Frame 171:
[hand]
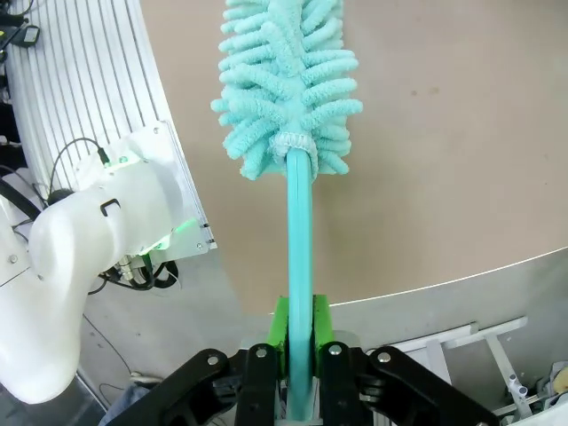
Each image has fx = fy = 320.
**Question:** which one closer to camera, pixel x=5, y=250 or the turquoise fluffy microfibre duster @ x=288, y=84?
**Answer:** turquoise fluffy microfibre duster @ x=288, y=84

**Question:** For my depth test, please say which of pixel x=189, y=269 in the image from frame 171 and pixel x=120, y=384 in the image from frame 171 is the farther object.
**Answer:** pixel x=120, y=384 in the image from frame 171

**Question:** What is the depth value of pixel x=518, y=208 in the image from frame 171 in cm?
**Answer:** 30.6

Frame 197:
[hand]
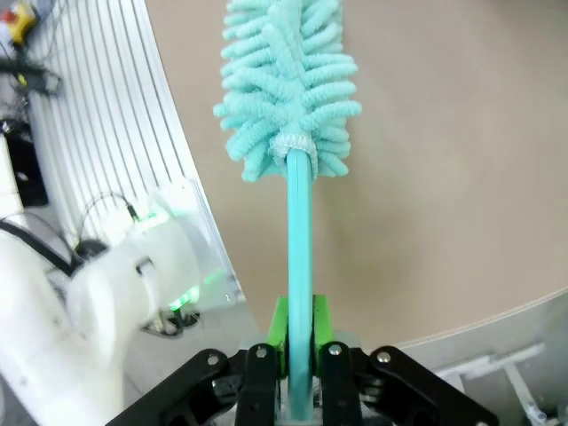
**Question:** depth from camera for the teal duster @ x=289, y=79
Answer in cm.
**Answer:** 12.7

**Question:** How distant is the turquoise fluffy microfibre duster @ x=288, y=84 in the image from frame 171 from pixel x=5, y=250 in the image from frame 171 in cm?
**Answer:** 30.7

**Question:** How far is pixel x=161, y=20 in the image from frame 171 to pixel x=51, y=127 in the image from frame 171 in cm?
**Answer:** 41.7

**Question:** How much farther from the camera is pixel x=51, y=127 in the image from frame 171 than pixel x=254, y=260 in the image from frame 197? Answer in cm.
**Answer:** 13.6

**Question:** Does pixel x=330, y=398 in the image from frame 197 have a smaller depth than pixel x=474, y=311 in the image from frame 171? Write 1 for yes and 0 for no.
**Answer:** 1

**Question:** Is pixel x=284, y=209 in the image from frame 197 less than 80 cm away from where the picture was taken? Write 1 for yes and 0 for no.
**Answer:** 1

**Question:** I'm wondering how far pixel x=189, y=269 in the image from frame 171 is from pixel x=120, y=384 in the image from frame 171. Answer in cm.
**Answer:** 137.5

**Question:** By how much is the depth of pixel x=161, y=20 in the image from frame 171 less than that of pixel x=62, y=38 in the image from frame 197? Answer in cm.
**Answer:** 22.2

